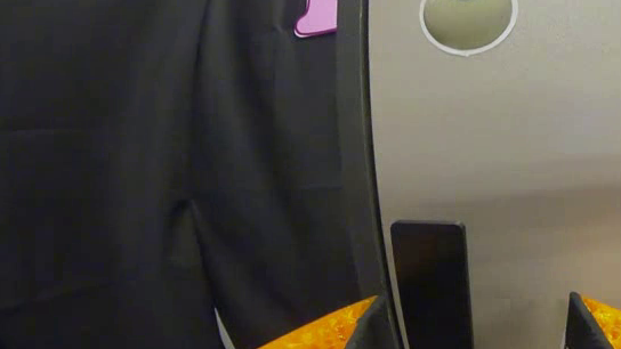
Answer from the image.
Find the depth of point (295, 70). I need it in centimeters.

74.3 centimeters

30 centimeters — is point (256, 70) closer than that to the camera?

no

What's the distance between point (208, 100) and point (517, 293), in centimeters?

87.0 centimeters

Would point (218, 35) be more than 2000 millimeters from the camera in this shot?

no

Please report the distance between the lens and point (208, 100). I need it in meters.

0.890 meters

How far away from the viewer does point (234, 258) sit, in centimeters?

86.5 centimeters

